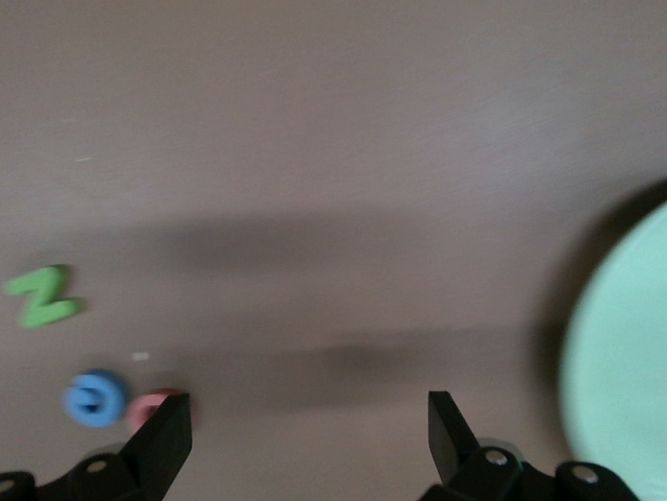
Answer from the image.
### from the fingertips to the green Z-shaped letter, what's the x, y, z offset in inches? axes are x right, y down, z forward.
(-5.9, -1.7, 2.2)

